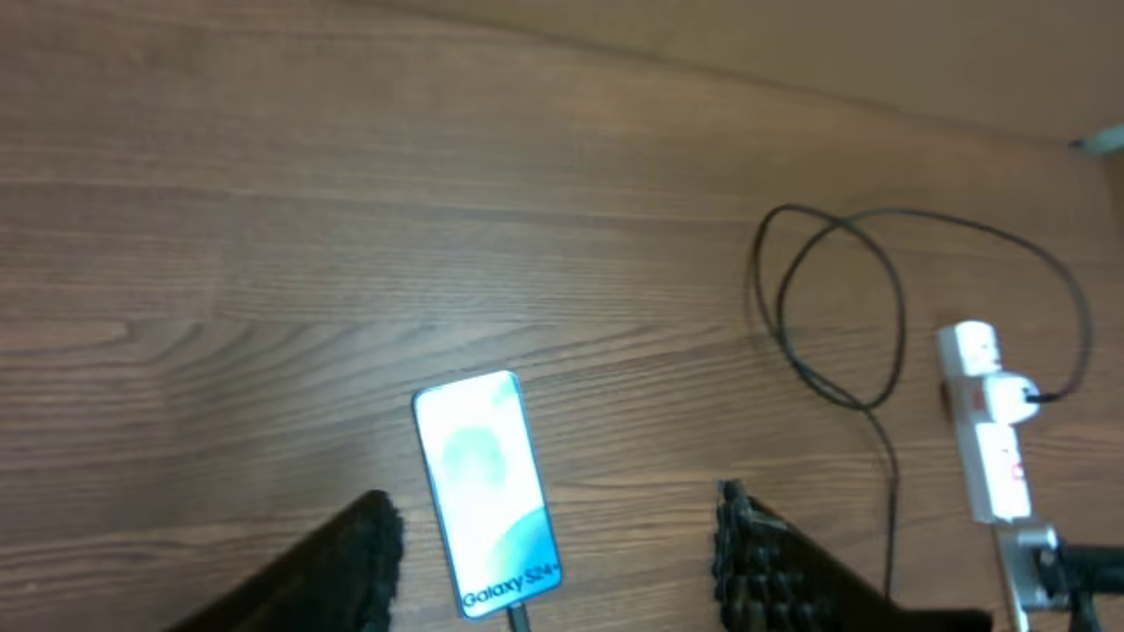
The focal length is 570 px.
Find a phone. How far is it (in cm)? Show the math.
Location: (504, 564)
Endpoints: (435, 506), (540, 482)
Size in pixels = √((540 - 435)² + (506 - 482)²) = 108 px
Real size ≈ 7.5 cm
Depth = focal length · real size / size in pixels = 570 · 7.5 / 108 = 39.6 cm
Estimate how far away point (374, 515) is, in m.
0.085
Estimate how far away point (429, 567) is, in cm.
38.5
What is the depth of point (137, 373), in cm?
34.4
